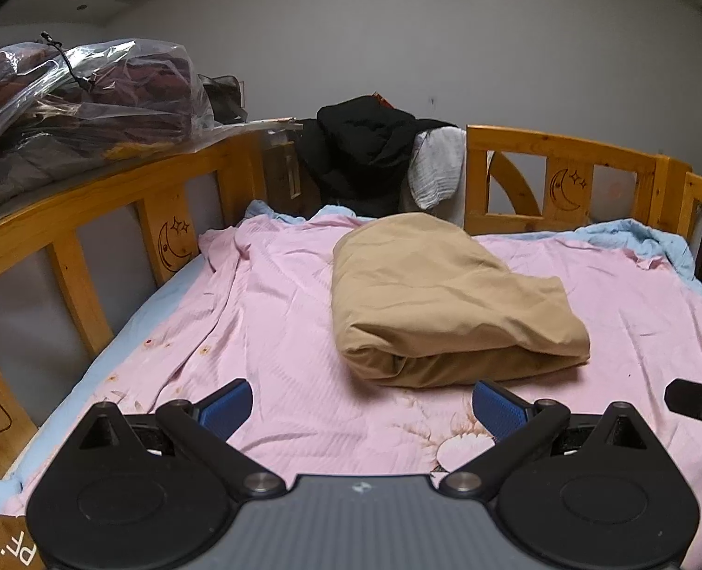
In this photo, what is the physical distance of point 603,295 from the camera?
469mm

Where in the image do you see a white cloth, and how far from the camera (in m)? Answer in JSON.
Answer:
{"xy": [436, 167], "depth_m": 1.056}

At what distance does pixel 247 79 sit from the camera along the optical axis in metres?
2.128

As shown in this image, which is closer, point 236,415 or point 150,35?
point 236,415

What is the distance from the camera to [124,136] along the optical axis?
377 mm

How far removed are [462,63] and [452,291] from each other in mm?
2142

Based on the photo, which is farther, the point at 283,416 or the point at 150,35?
the point at 150,35

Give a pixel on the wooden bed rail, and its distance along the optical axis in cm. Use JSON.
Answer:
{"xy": [104, 195], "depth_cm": 39.1}

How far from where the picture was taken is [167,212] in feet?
1.780

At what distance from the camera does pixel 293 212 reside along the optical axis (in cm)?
113.9

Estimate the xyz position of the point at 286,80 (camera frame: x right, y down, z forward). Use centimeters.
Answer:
(-46.0, -143.1, 209.4)

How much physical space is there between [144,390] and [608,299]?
2.205 feet

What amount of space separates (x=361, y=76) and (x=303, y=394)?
224.8 centimetres

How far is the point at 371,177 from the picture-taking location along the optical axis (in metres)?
0.979

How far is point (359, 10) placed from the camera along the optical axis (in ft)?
5.865

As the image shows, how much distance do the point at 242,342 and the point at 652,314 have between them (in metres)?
0.618

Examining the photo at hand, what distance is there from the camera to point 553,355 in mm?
324

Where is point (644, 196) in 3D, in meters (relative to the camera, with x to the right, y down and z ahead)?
(0.721, -0.228, 0.605)

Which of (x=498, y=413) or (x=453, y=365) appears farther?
(x=453, y=365)
